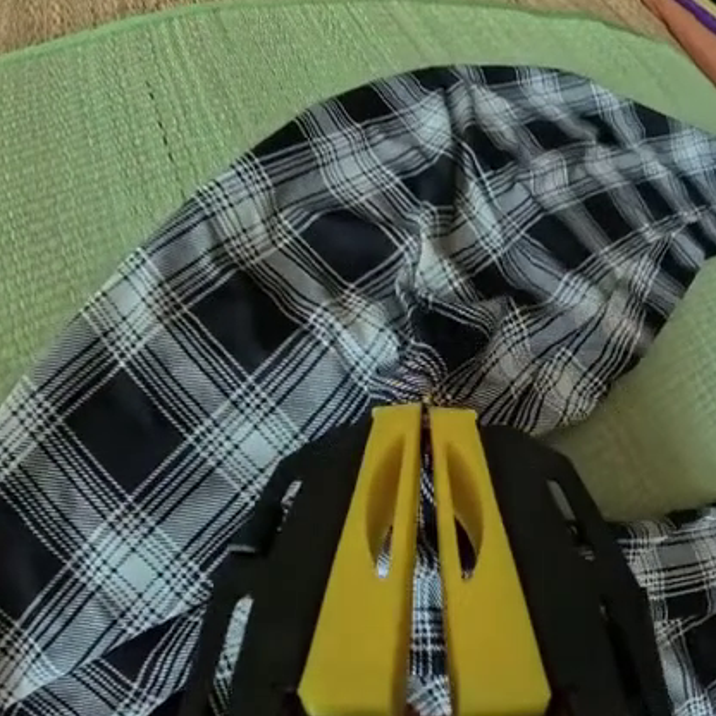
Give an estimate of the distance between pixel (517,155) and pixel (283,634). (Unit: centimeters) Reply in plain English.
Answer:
A string stretched from pixel (517,155) to pixel (283,634) would measure 35.0 cm.
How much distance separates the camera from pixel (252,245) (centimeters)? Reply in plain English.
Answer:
Pixel (252,245) lies at roughly 24.9 cm from the camera.
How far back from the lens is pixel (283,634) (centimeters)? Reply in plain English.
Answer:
The camera sees pixel (283,634) at a depth of 6.6 cm.
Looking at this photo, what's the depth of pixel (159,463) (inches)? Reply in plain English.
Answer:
Relative to the camera, pixel (159,463) sits at a depth of 7.8 in.
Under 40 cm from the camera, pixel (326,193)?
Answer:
Yes
